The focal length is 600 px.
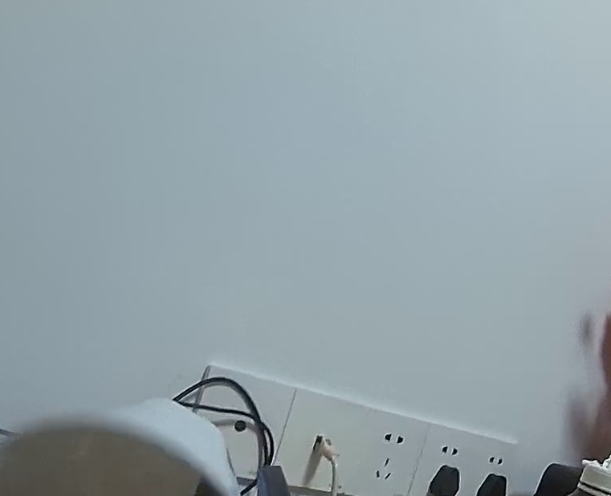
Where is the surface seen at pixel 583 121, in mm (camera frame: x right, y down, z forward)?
(370, -177, 730)

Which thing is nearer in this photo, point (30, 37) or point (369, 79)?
point (30, 37)

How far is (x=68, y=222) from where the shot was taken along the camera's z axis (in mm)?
427

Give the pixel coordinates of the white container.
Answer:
[113,481]

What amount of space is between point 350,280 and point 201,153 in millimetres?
178

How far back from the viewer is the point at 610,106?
0.765 m

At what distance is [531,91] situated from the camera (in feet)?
2.218

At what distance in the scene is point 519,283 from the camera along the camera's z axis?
2.180ft

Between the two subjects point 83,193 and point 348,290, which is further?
point 348,290

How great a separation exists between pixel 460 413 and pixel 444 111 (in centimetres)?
32.0

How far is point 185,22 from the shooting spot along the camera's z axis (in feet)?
1.543

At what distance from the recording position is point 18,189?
0.408m

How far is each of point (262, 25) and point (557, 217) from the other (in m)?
0.426

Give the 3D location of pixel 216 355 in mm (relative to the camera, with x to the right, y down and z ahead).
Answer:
(-73, 88, 485)

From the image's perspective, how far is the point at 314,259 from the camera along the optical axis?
1.740 ft

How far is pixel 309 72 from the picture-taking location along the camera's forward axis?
527mm

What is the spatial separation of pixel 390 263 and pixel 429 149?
4.93 inches

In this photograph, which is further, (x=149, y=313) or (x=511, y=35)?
(x=511, y=35)
